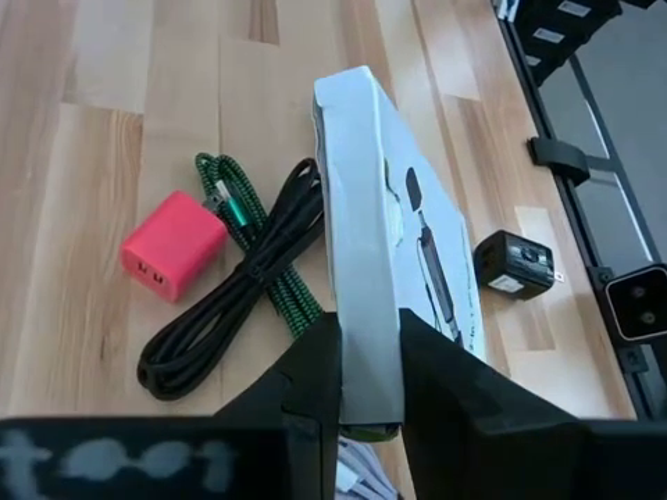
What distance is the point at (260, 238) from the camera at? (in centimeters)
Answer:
23.7 centimeters
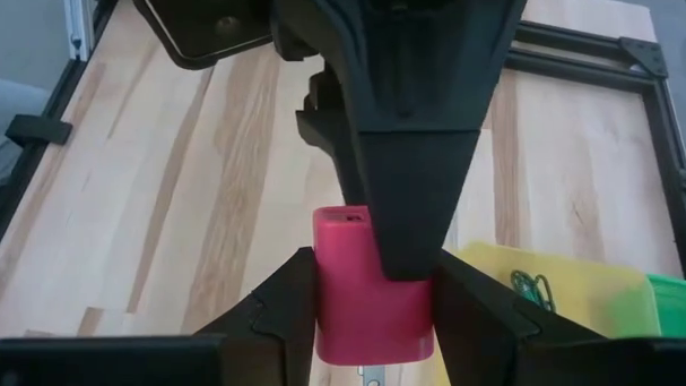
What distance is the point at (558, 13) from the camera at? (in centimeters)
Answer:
56.4 centimeters
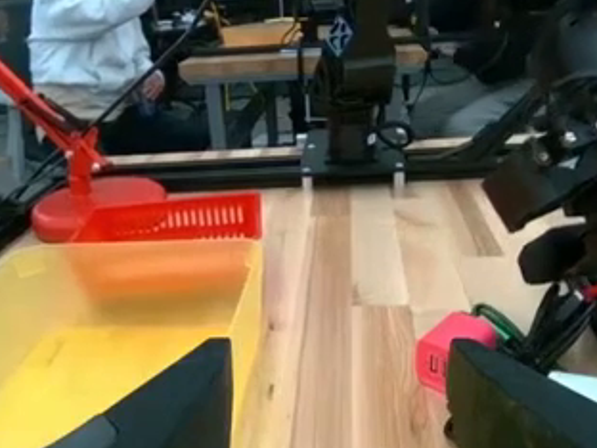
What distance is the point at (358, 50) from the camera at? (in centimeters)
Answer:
67.4 centimeters
